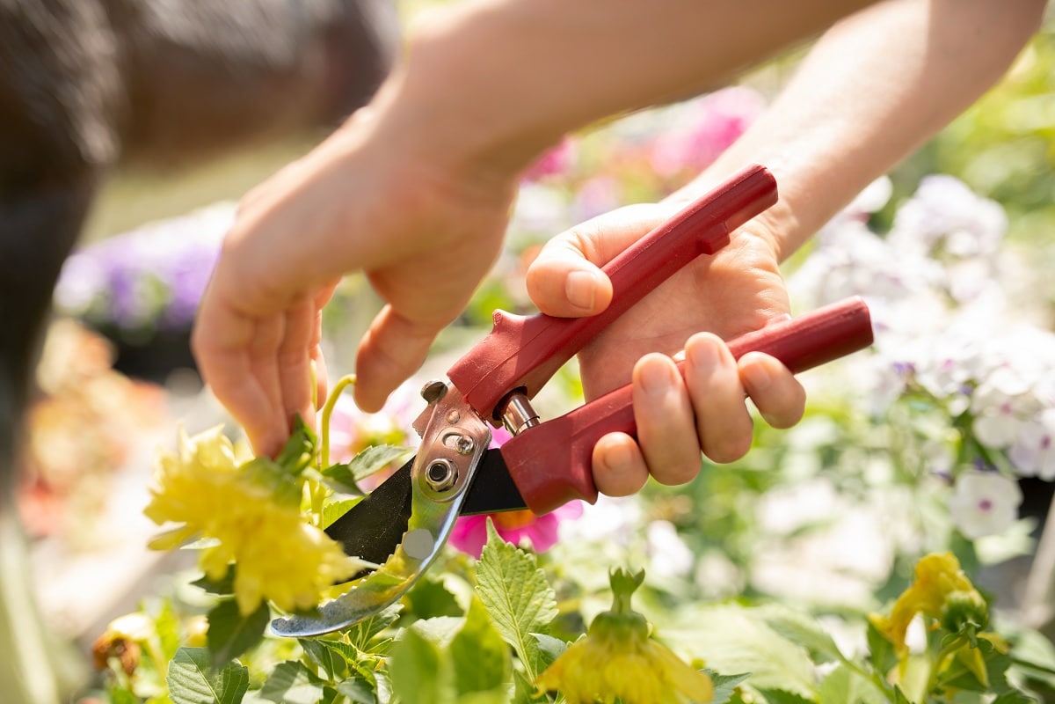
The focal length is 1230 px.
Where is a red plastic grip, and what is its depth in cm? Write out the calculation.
Location: (577, 430)
Edges: (511, 475), (865, 307)
Apparent size = √((865 - 511)² + (475 - 307)²) = 392 px
Actual size ≈ 12.2 cm
Distance = focal length · actual size / apparent size = 1230 · 12.2 / 392 = 38.3 cm
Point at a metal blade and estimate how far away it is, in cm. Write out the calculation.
Location: (394, 508)
Edges: (326, 533), (512, 478)
Apparent size = √((512 - 326)² + (533 - 478)²) = 194 px
Actual size ≈ 6.3 cm
Distance = focal length · actual size / apparent size = 1230 · 6.3 / 194 = 39.9 cm
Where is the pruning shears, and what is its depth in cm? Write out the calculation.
Location: (545, 444)
Edges: (271, 626), (774, 200)
Apparent size = √((774 - 271)² + (626 - 200)²) = 659 px
Actual size ≈ 21.6 cm
Distance = focal length · actual size / apparent size = 1230 · 21.6 / 659 = 40.3 cm
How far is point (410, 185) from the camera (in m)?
0.319
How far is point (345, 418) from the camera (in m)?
0.502
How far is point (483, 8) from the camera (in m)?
0.312
